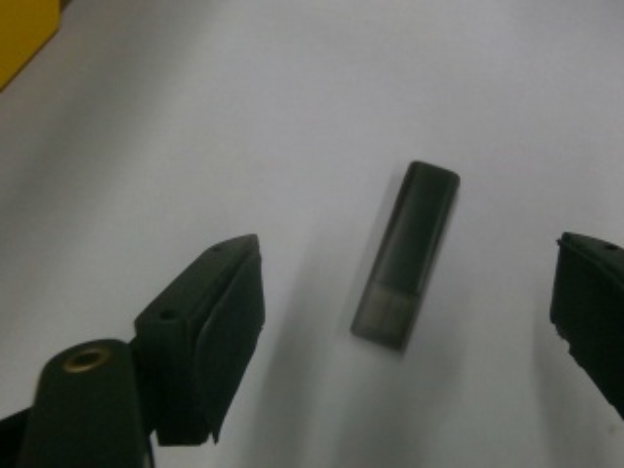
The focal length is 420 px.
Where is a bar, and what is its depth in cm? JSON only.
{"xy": [406, 256], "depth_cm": 13.1}
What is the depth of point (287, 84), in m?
0.169
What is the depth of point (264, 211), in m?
0.144
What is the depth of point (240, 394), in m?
0.119
